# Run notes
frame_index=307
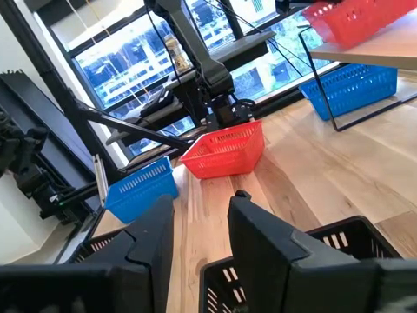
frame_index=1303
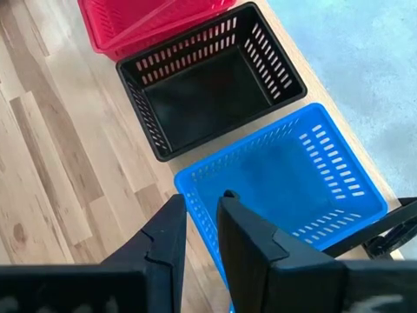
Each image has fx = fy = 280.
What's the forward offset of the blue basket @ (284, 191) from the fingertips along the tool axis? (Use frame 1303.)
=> ~6.7 inches
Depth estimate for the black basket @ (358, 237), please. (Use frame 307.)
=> ~9.7 inches
